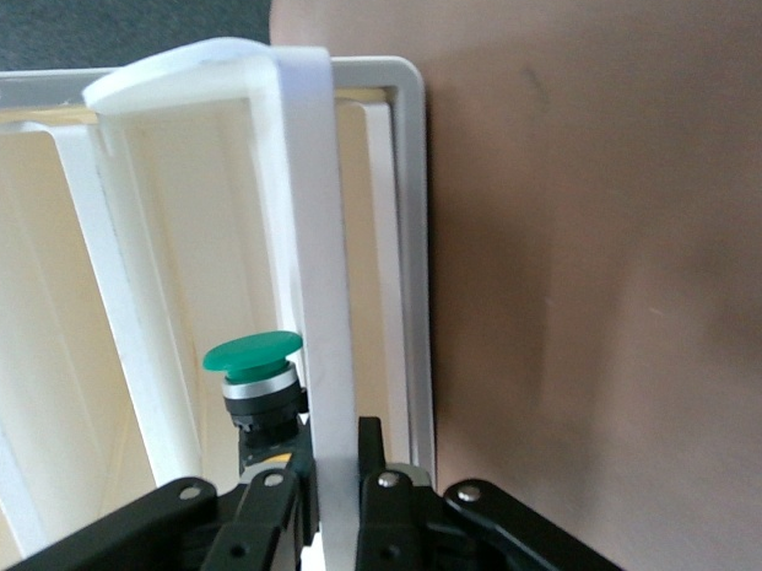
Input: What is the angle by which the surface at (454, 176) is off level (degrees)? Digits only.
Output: 0
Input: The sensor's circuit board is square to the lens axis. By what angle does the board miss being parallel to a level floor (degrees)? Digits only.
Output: 72
